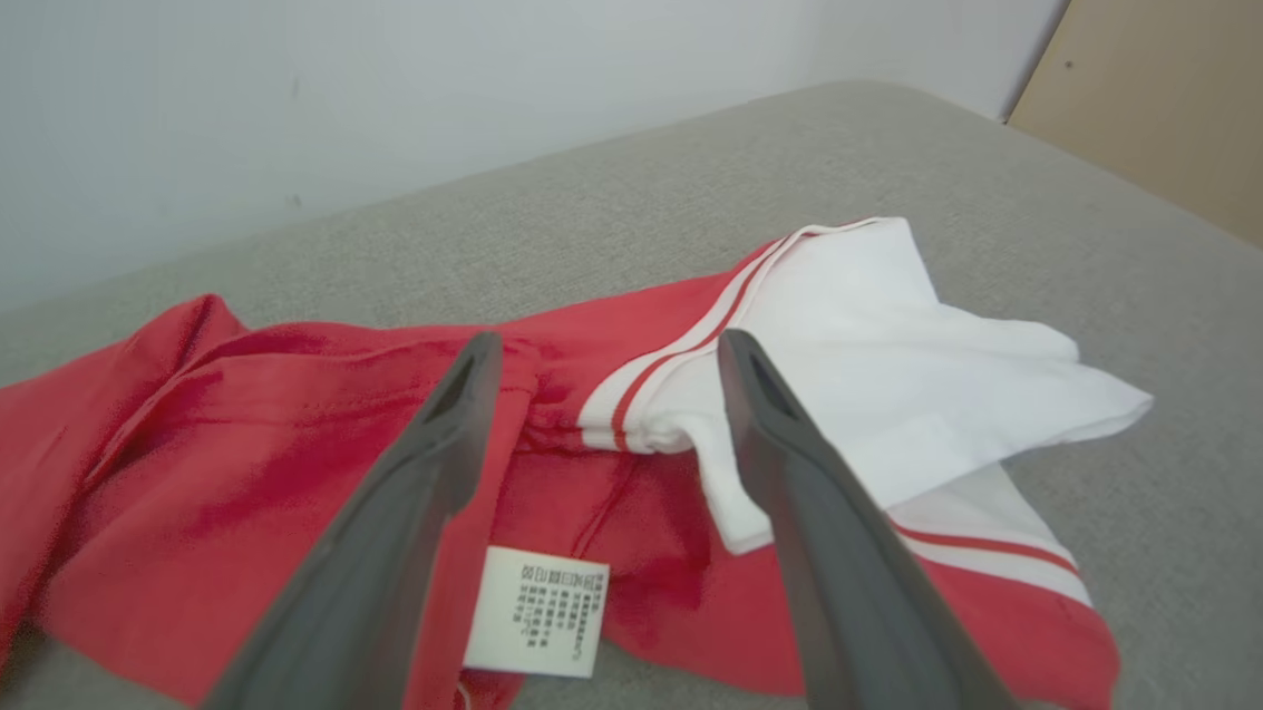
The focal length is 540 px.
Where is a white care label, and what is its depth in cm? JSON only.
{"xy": [538, 616], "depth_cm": 12.9}
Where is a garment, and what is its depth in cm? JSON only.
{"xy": [117, 496], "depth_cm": 13.3}
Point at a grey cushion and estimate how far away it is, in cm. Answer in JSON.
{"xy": [1177, 502], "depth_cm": 18.3}
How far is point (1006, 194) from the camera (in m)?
0.320
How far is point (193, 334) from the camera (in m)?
0.169
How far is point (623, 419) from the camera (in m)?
0.142
